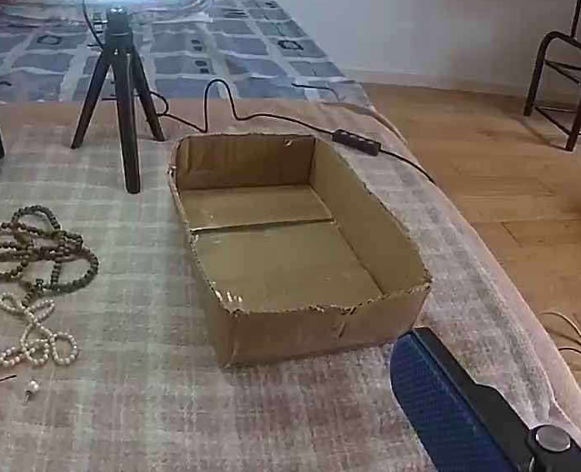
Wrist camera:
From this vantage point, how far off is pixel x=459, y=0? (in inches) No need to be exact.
73 in
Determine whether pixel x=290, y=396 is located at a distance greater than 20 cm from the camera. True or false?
true
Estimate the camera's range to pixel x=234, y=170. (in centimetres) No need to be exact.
55 cm
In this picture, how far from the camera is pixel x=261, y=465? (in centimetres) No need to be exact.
31 cm
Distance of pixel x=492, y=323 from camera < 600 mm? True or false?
true
